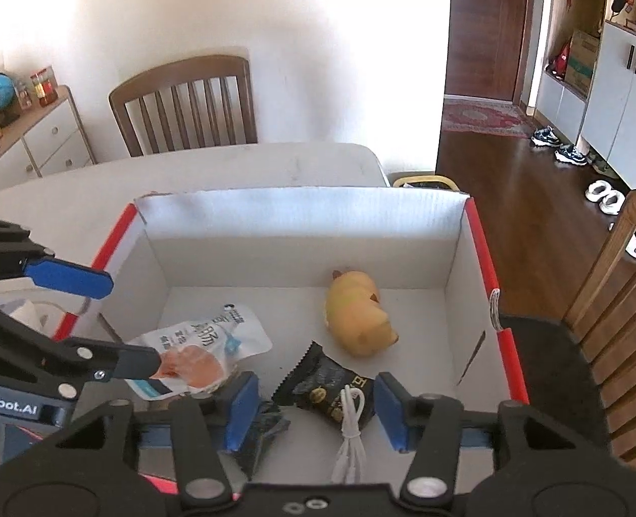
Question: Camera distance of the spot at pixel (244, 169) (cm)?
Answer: 51.4cm

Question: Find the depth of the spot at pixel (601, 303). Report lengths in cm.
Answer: 110.1cm

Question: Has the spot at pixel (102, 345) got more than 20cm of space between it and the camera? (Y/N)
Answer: N

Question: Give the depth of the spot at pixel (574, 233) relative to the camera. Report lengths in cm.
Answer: 148.2cm

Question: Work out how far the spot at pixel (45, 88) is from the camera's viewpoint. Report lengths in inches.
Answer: 37.7in

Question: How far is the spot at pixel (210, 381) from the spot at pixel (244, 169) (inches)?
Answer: 13.7in

